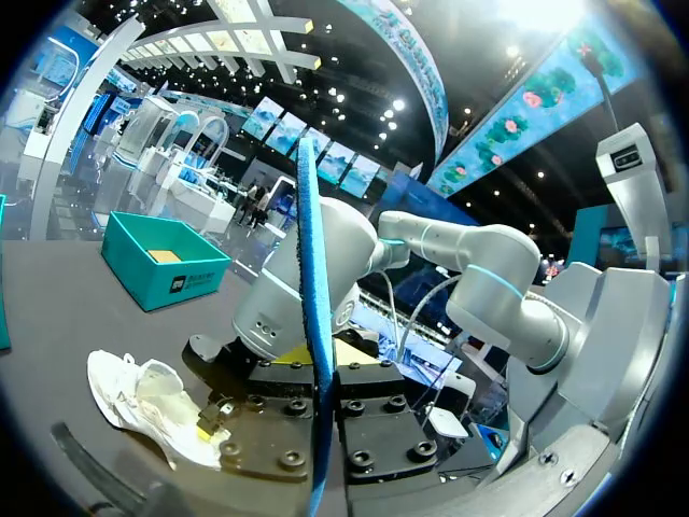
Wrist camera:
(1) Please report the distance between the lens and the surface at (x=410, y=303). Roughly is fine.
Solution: About 91 inches.
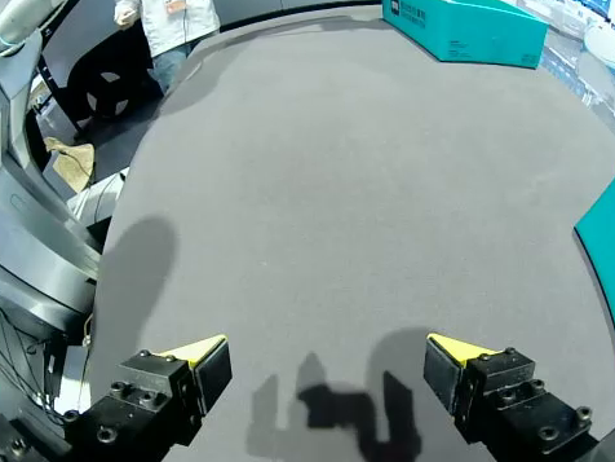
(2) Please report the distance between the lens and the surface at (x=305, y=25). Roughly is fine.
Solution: About 27 inches.
